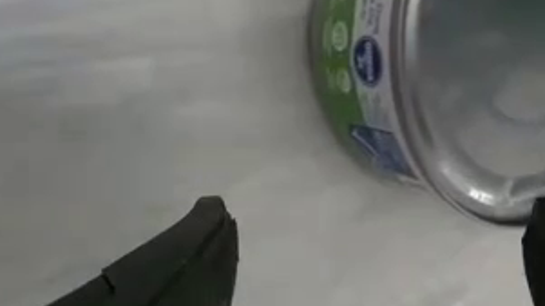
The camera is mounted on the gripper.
Depth reading at pixel x=417, y=73?
Answer:
10.8 centimetres
Guess how far pixel x=471, y=151 is from the lens.
Answer:
11.6 centimetres
Does the camera see pixel x=449, y=60 at a greater distance than pixel x=187, y=263? Yes or no?
Answer:
yes
What is the depth value of pixel x=328, y=187?
Answer:
14.5 centimetres
Pixel x=497, y=91 and pixel x=433, y=283: which one is nearer to the camera?
Answer:
pixel x=497, y=91
Pixel x=497, y=91 and pixel x=328, y=187: distance?
Answer:
4.8 centimetres
